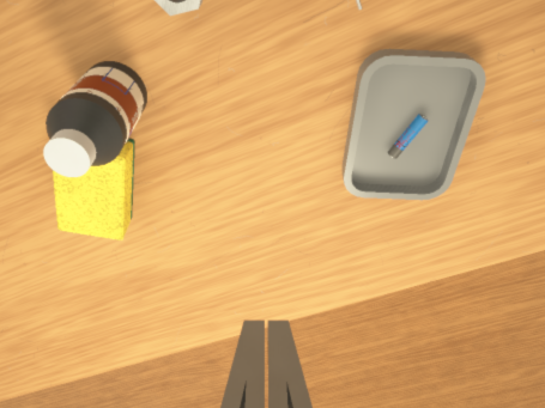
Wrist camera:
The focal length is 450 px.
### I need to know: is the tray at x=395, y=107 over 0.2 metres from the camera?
Yes.

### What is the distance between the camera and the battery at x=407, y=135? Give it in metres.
0.40

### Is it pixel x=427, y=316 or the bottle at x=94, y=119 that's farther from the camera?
pixel x=427, y=316

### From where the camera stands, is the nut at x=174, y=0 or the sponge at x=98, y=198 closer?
nut

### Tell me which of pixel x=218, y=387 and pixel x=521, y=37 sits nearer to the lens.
pixel x=521, y=37

